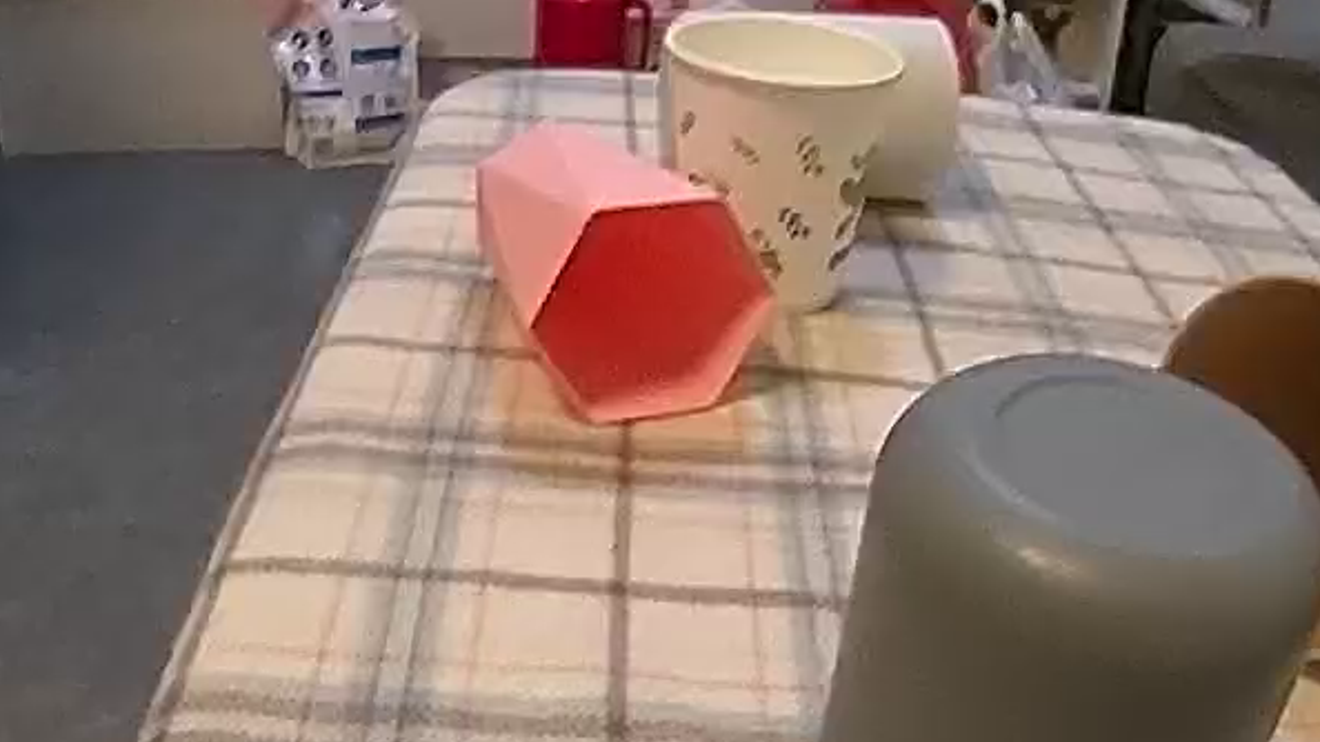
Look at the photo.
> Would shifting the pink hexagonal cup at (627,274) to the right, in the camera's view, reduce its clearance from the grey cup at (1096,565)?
yes
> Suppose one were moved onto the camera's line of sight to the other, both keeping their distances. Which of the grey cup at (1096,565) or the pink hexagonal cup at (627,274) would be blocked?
the pink hexagonal cup
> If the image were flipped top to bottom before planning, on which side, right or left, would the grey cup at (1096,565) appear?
right
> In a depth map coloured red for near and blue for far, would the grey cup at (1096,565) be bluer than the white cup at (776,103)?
no
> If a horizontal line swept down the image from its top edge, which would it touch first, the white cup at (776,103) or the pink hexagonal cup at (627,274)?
the white cup
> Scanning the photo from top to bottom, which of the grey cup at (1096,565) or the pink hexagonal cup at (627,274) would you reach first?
the pink hexagonal cup
